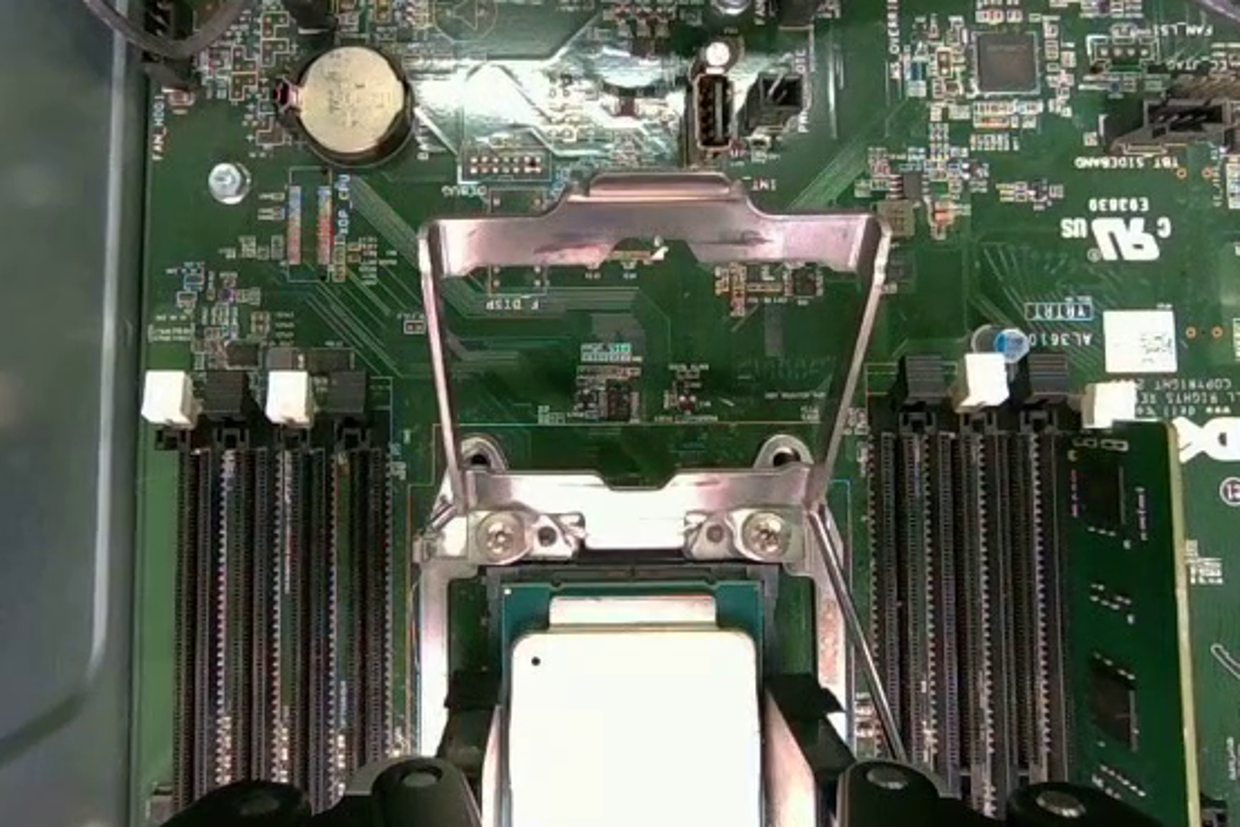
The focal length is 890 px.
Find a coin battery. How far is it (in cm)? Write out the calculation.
Position in the image: (353, 104)
Edge pixels: (316, 55), (384, 157)
Size in the image = sqrt((384 - 316)^2 + (157 - 55)^2) = 123 px
Real size: about 2.3 cm
Distance = focal length * real size / size in the image = 890 * 2.3 / 123 = 16.6 cm
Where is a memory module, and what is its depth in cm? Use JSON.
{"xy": [1120, 610], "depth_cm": 13.9}
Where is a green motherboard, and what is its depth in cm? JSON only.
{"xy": [590, 373], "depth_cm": 16.3}
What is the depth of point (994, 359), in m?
0.14
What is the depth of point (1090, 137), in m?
0.17
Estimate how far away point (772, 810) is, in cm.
13.9
